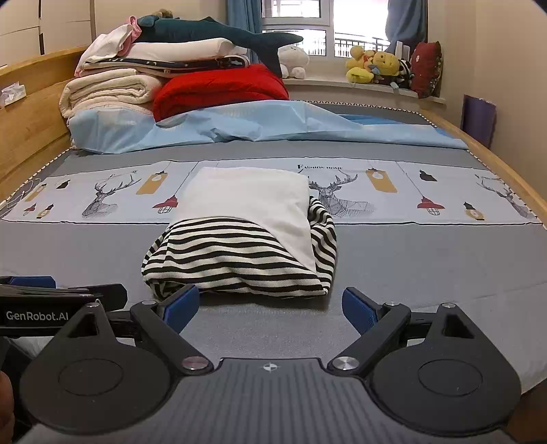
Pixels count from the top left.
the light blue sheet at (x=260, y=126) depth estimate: 87.4 cm.
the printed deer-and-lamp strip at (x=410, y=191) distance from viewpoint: 56.9 cm.
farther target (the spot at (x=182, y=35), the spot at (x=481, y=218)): The spot at (x=182, y=35).
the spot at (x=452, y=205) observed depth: 51.5 cm.
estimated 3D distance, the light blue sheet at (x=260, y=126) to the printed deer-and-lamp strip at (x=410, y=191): 56.5 cm.
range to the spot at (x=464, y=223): 46.1 cm.
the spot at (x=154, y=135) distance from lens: 93.0 cm.
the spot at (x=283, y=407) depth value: 4.3 cm.
